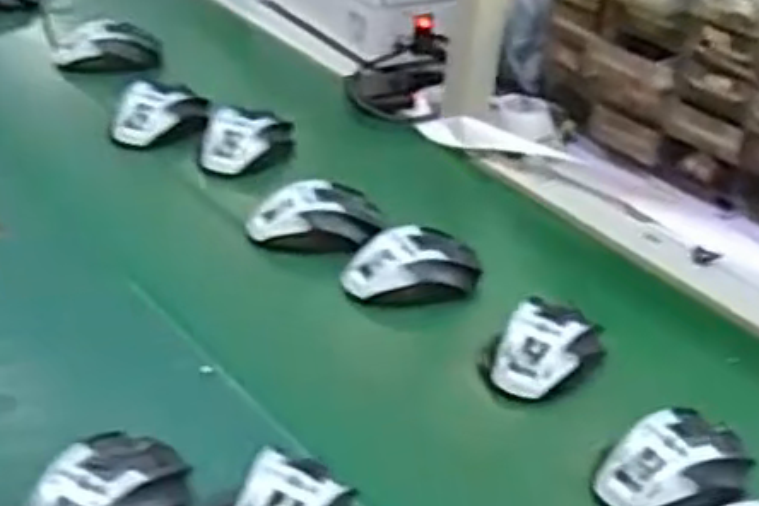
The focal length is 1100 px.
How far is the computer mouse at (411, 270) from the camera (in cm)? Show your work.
Edges: (341, 272), (482, 271)
True span ≈ 11.7 cm
Apparent span = √((482 − 341)² + (272 − 271)²) = 141 px
Distance = focal length × true span / apparent span = 1100 × 11.7 / 141 = 91.3 cm
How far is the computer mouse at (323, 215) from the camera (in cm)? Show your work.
Edges: (244, 224), (385, 225)
True span ≈ 12.3 cm
Apparent span = √((385 − 244)² + (225 − 224)²) = 141 px
Distance = focal length × true span / apparent span = 1100 × 12.3 / 141 = 96.0 cm
